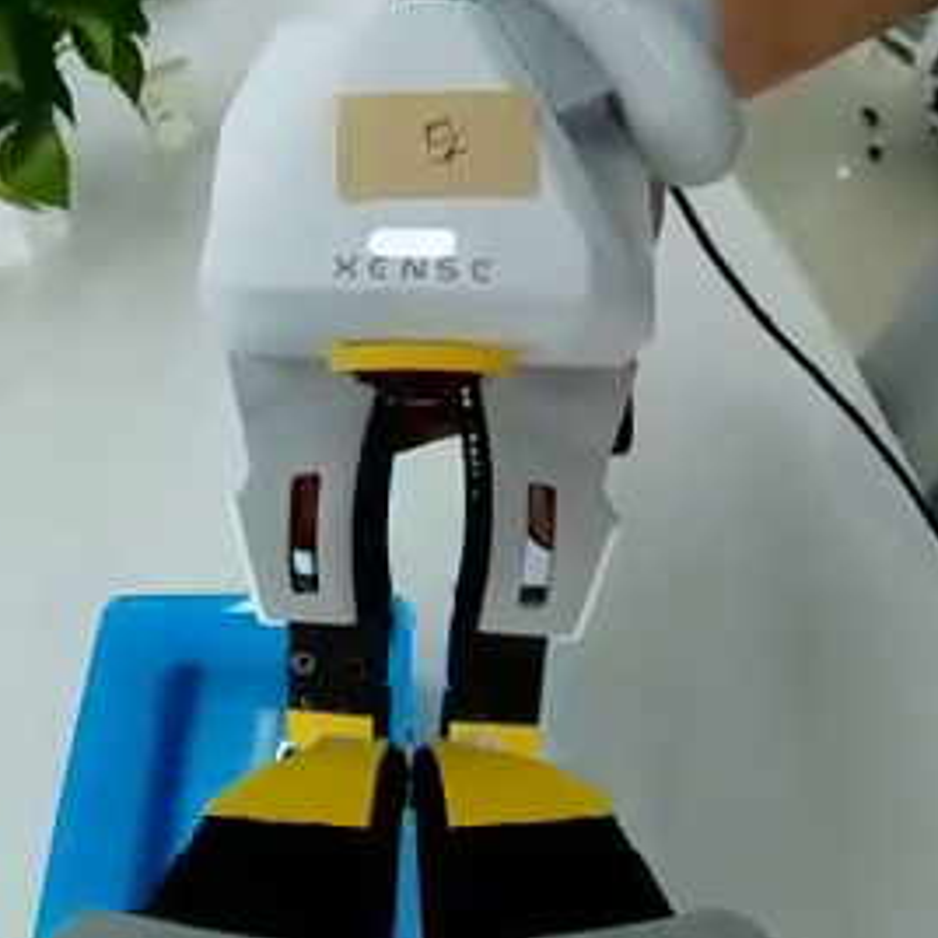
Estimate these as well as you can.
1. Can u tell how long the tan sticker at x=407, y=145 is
2.5cm
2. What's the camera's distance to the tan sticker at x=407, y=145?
8.8cm
